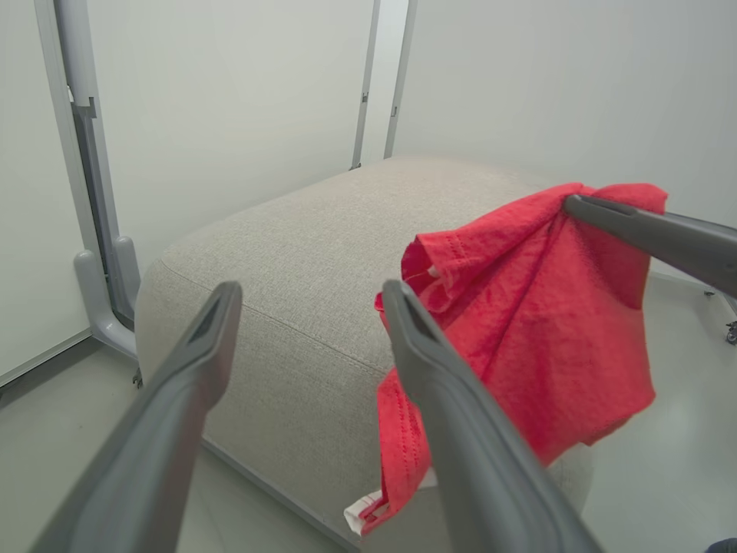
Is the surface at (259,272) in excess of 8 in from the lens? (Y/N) Y
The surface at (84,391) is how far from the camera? about 25.1 in
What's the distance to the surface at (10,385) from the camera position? about 24.0 in
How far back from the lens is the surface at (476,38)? about 46.5 in
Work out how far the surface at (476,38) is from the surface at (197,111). about 36.1 in
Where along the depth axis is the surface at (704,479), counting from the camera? about 27.5 in
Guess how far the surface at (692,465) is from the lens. about 28.5 in
